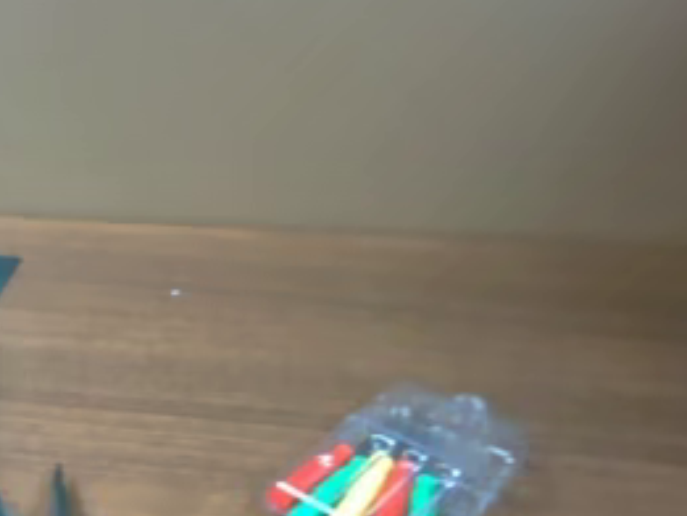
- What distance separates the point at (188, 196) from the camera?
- 624 mm, roughly.
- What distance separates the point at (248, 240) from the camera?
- 612 mm, roughly.
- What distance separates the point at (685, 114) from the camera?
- 628 mm, roughly.
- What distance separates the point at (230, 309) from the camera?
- 522 mm, roughly.
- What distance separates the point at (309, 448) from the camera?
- 409 mm, roughly.
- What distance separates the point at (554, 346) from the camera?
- 522 mm, roughly.
